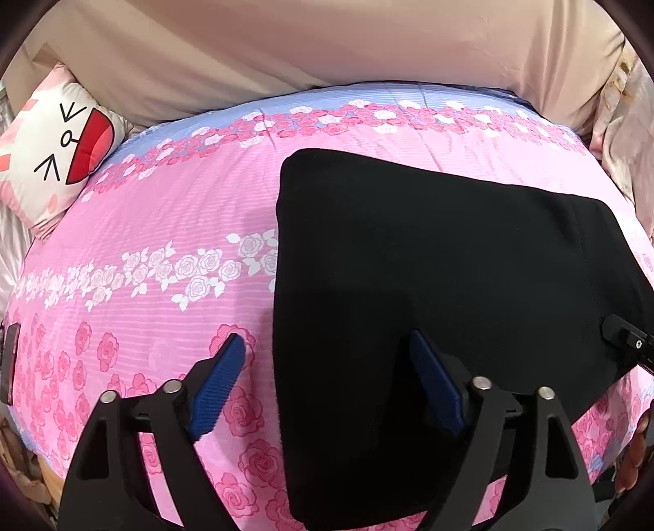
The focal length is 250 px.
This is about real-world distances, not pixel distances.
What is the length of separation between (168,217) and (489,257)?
0.30 m

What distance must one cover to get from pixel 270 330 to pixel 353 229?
0.09 meters

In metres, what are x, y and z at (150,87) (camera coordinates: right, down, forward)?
(-0.361, -0.367, 0.322)

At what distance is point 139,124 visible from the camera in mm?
419

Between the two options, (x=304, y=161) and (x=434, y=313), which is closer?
(x=434, y=313)

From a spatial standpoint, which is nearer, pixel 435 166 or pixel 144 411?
pixel 144 411

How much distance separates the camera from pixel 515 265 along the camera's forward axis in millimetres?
131

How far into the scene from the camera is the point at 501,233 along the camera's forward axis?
14.2 cm

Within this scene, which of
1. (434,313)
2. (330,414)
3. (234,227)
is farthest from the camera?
(234,227)

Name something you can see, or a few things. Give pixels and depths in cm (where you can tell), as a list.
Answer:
- black pants (442, 294): 12.2 cm
- white pillow (53, 151)
- bed (172, 229): 22.6 cm
- beige cloth (327, 45)

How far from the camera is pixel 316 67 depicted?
0.35 meters

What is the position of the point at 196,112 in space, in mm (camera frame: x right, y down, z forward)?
(-282, -336, 424)

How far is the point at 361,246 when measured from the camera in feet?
0.44

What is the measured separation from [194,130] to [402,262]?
459 mm

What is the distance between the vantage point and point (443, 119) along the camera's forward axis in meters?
0.33

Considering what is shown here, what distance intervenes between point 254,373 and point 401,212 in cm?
13.5

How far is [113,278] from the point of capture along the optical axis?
0.651ft

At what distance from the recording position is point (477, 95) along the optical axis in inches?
15.00
